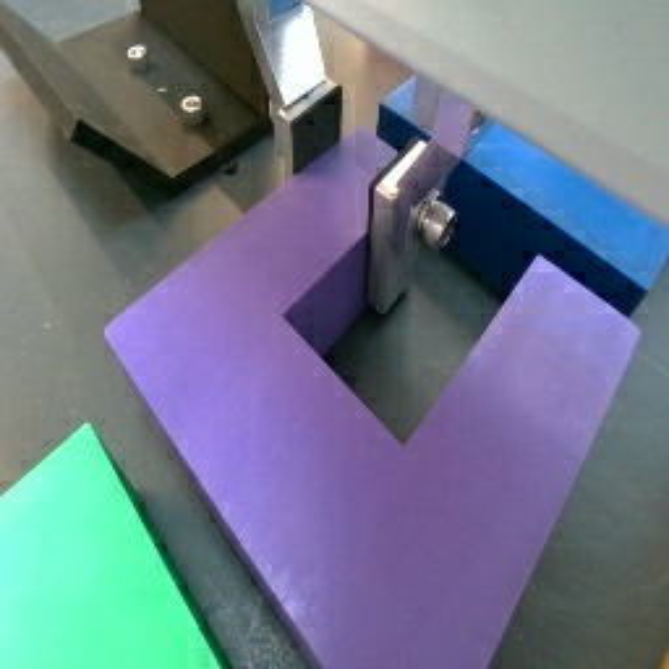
Pixel (x=163, y=432) lies at roughly 108 millimeters from the camera.
A string stretched from pixel (x=280, y=552) to pixel (x=84, y=317) would measure 101 millimeters.
Relative to the camera, pixel (x=84, y=317) sits at a depth of 142 millimeters.
Pixel (x=168, y=607) is at a depth of 74 millimeters.
Relative to the camera, pixel (x=510, y=429) sits at a depth of 103 millimeters.
Between pixel (x=390, y=589) and pixel (x=510, y=429), the distance is 44 millimeters.
The distance of pixel (x=168, y=607) from pixel (x=45, y=236) is about 137 millimeters.
